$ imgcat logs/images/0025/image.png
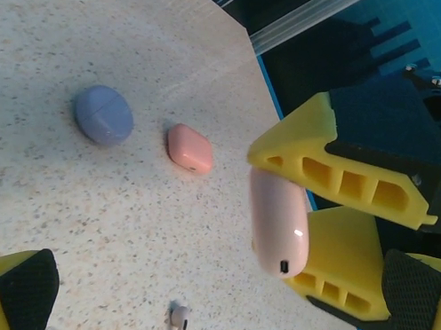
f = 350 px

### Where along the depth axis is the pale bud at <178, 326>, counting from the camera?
Around 257 millimetres

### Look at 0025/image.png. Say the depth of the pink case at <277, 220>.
Around 124 millimetres

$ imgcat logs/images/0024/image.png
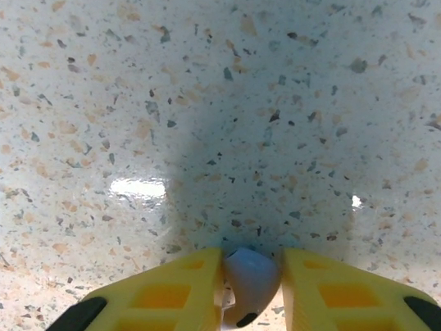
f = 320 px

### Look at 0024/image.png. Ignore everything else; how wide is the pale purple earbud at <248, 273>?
Around 13 millimetres

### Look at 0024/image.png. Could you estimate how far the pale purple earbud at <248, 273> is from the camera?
Around 83 millimetres

